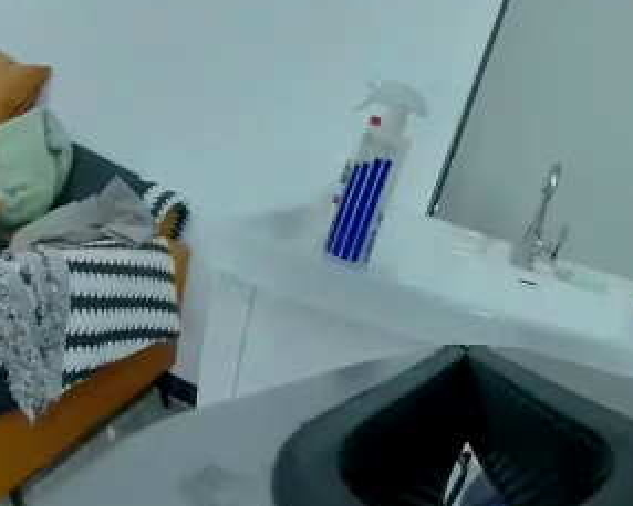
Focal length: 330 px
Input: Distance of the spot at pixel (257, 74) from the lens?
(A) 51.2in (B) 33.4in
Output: B
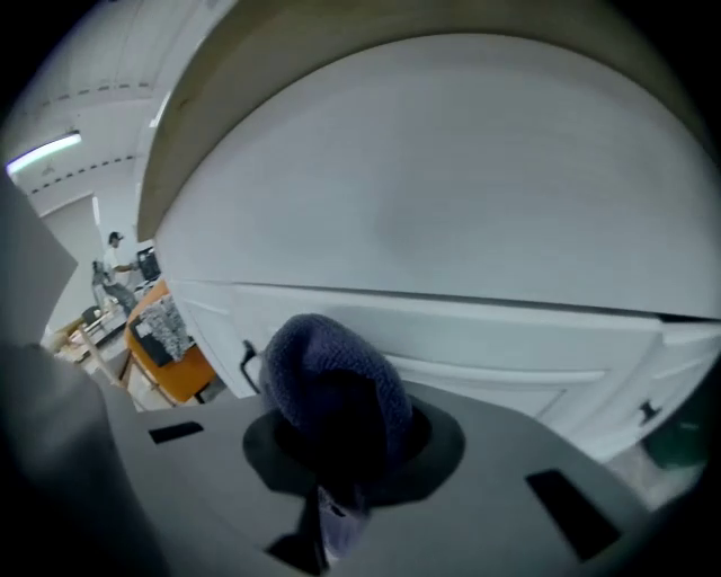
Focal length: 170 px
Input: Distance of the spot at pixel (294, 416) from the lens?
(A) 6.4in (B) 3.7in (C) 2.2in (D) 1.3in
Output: C
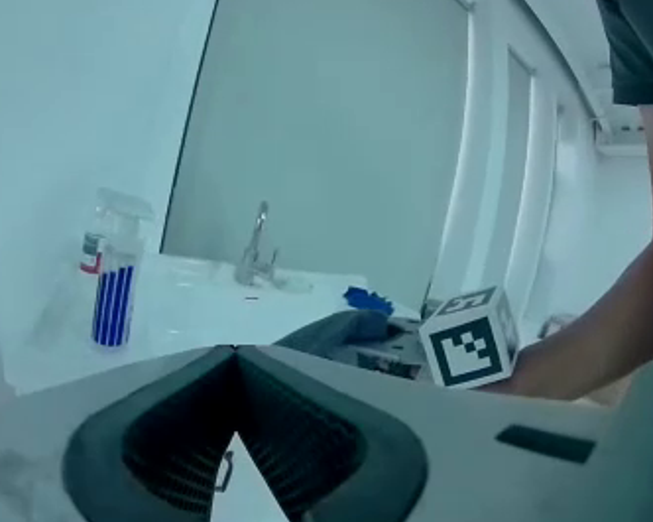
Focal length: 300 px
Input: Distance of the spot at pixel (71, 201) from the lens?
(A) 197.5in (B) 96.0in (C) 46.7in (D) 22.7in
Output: D
